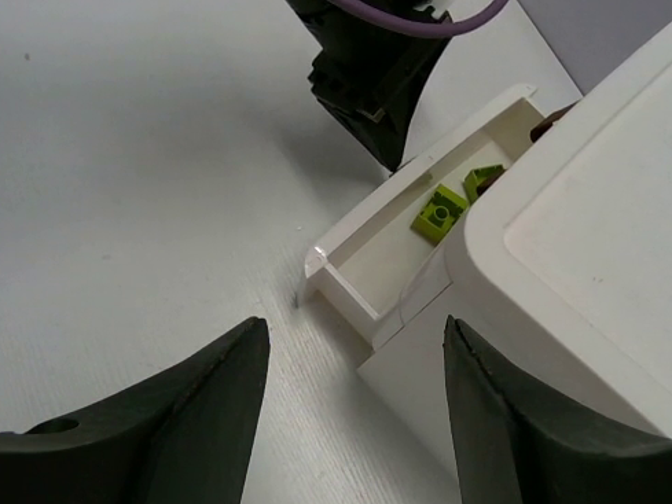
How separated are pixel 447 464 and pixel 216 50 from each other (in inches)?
16.46

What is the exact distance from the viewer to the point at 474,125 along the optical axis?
17.17 inches

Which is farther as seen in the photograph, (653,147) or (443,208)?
(443,208)

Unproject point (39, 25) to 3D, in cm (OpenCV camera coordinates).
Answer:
(-26.1, -20.0, 50.0)

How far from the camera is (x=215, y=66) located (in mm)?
510

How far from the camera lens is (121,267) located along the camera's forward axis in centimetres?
43.1

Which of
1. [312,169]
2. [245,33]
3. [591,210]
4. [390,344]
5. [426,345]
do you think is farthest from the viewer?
[245,33]

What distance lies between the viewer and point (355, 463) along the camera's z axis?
39.9 centimetres

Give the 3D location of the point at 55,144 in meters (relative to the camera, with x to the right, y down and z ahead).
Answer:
(-0.229, -0.088, 0.461)

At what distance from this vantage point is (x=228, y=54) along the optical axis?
51.7 centimetres

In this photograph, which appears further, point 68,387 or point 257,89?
point 257,89

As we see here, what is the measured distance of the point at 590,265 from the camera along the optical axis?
207mm

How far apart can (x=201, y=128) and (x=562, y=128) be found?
34.3cm

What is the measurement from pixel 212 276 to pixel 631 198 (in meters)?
0.31

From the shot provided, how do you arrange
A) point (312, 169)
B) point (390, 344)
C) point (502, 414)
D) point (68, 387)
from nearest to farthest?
point (502, 414), point (390, 344), point (68, 387), point (312, 169)

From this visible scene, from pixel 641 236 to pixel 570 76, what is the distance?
1.383ft

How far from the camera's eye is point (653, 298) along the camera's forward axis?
20.6 centimetres

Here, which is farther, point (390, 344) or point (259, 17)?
point (259, 17)

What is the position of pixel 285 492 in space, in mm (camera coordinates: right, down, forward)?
(-36, 174, 386)

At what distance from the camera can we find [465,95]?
541 millimetres

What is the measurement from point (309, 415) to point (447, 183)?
0.792ft

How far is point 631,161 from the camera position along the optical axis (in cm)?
22.9

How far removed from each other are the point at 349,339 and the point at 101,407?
351mm
